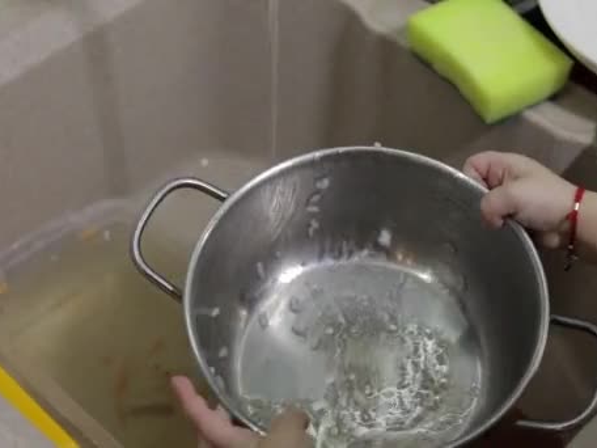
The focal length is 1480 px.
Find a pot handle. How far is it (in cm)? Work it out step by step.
Position in the image: (148, 215)
Endpoints: (147, 278), (189, 177)
Apparent size = √((189 − 147)² + (278 − 177)²) = 109 px
Physical size ≈ 6.8 cm
Distance from the camera = focal length × physical size ÷ apparent size = 1480 × 6.8 ÷ 109 = 92.3 cm
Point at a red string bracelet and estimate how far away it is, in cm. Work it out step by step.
Position in the image: (574, 227)
Endpoints: (568, 270), (580, 186)
Apparent size = √((580 − 568)² + (270 − 186)²) = 85 px
Physical size ≈ 5.3 cm
Distance from the camera = focal length × physical size ÷ apparent size = 1480 × 5.3 ÷ 85 = 92.3 cm
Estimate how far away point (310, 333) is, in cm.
101.0
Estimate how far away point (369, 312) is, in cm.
101.8
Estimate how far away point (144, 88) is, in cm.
111.1
